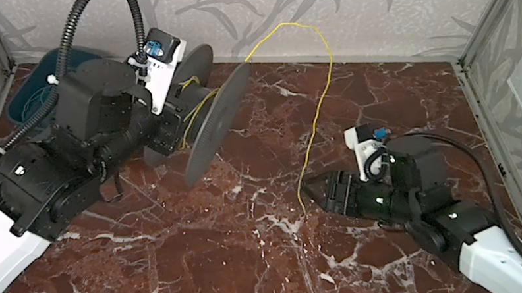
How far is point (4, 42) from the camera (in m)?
1.219
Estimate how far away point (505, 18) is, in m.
1.134
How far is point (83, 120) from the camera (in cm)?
44.0
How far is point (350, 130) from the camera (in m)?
0.779
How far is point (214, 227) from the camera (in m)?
0.951
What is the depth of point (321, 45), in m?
1.253
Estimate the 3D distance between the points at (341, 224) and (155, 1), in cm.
64.5
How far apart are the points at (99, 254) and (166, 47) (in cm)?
54.3
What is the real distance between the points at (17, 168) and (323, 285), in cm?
63.9
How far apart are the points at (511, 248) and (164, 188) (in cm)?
63.9
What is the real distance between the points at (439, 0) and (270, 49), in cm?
41.7
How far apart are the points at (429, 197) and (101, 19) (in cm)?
85.5
